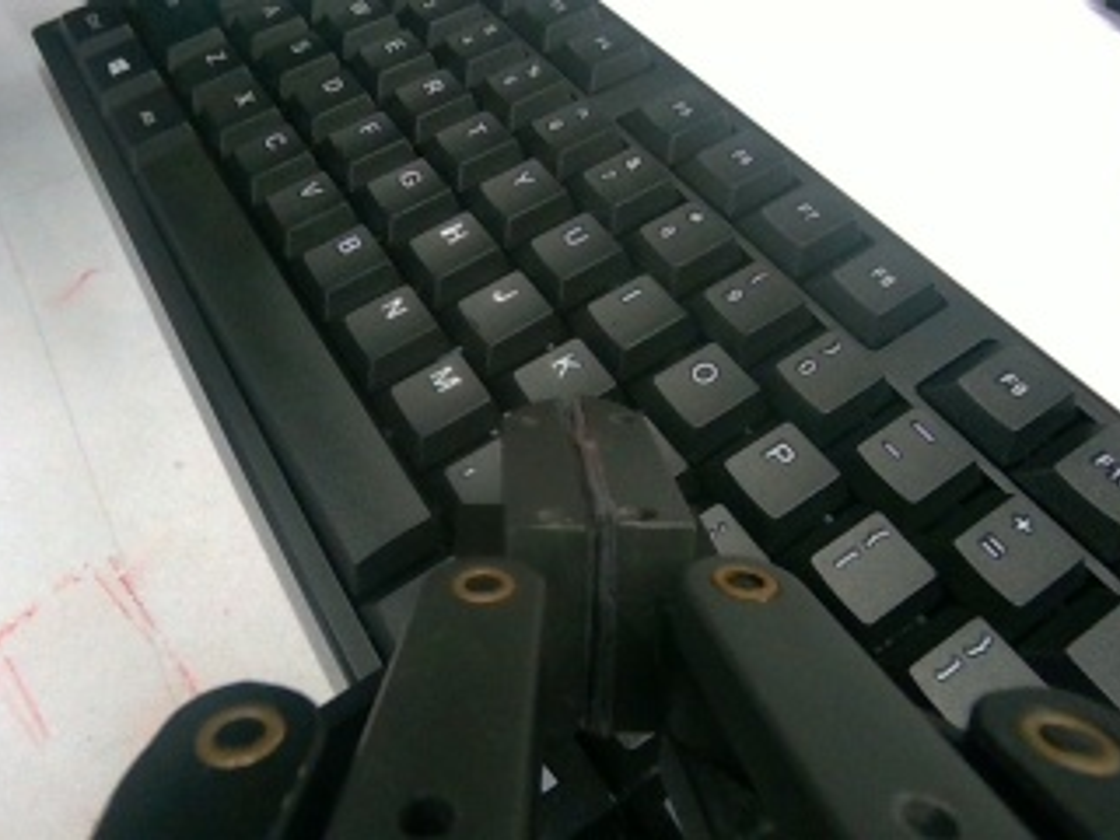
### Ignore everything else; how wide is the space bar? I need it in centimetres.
1.6 cm.

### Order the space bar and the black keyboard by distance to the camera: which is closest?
The space bar.

